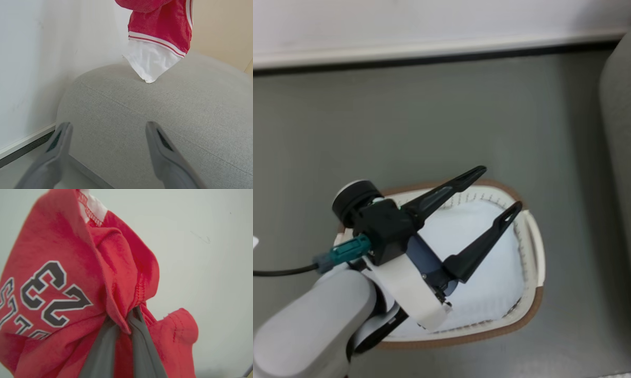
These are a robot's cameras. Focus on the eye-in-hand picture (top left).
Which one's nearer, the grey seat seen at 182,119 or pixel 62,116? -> The grey seat seen at 182,119
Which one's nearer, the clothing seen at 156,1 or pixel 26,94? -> The clothing seen at 156,1
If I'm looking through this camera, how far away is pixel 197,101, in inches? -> 19.7 inches
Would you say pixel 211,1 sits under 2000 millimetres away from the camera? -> Yes
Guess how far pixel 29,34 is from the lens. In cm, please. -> 46.2 centimetres
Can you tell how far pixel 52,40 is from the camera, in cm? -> 53.7 centimetres
